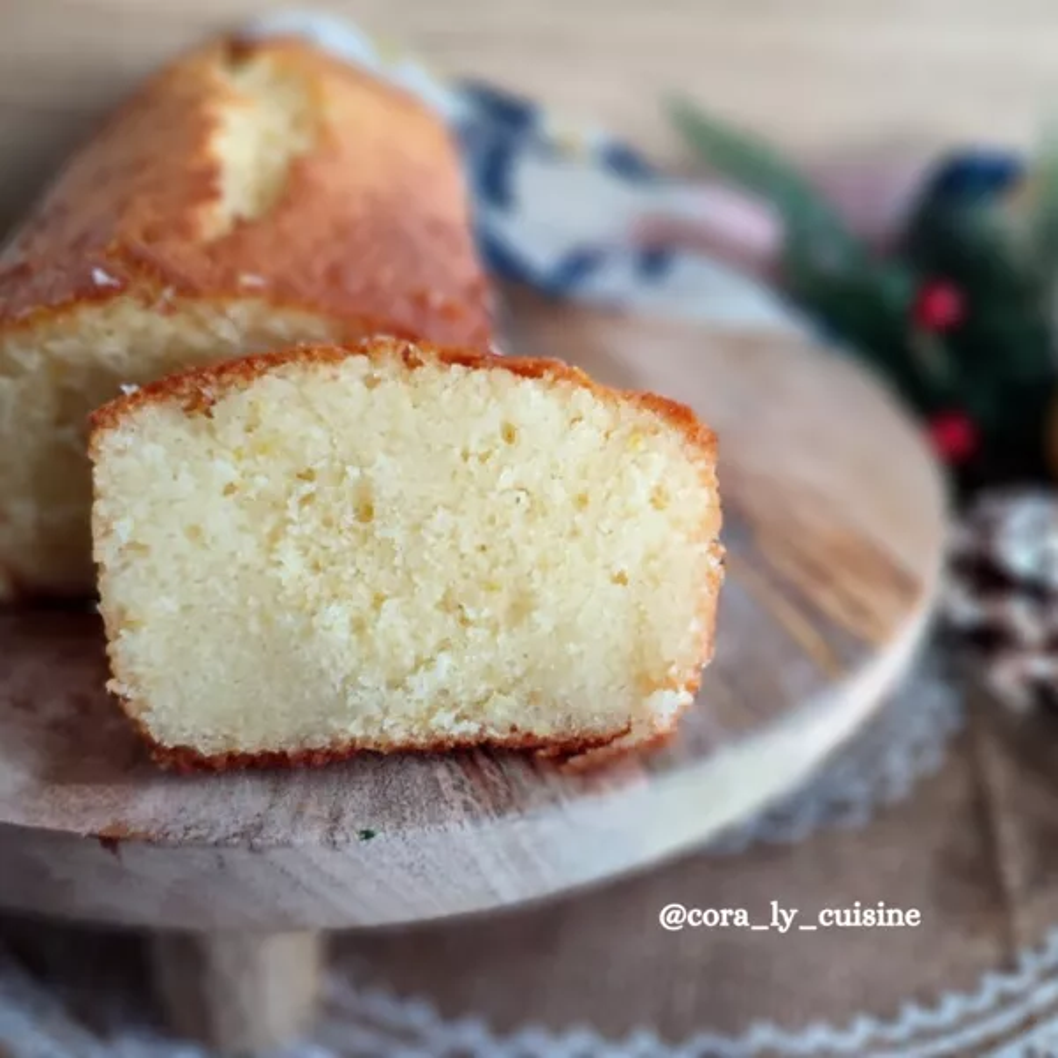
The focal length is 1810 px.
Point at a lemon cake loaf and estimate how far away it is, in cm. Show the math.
Position in the image: (402, 556)
Opposite edges: (96, 551), (720, 561)
Size in the image = √((720 − 96)² + (561 − 551)²) = 624 px
Actual size ≈ 10.0 cm
Depth = focal length × actual size / size in the image = 1810 × 10.0 / 624 = 29.0 cm
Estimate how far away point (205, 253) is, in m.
0.329
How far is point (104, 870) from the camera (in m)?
0.285
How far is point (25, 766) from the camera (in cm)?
29.7
